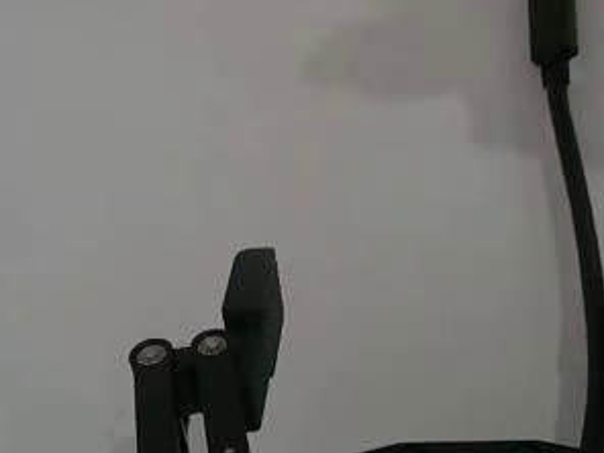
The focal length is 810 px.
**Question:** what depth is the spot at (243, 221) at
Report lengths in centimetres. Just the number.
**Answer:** 24.8

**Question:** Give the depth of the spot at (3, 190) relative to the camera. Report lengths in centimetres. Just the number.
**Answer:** 27.7

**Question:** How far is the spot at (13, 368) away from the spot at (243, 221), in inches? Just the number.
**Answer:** 3.2

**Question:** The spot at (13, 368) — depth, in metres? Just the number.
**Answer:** 0.258

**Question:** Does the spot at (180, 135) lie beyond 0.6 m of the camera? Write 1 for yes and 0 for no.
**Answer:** 0

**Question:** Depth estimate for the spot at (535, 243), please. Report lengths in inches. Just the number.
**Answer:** 8.6

